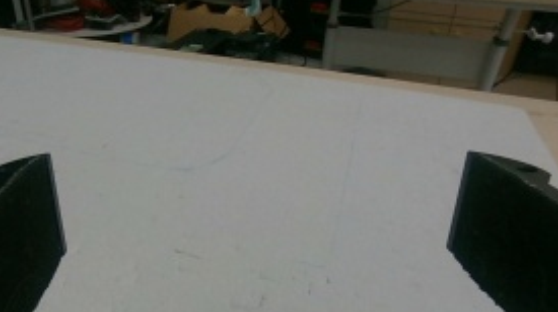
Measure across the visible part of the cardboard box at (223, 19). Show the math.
Real span: about 65.8 cm
Edge pixels: (170, 21), (280, 17)
Apparent span = sqrt((280 - 170)^2 + (21 - 17)^2) = 110 px
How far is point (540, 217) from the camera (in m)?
0.07
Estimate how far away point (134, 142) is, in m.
0.28
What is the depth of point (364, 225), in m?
0.21
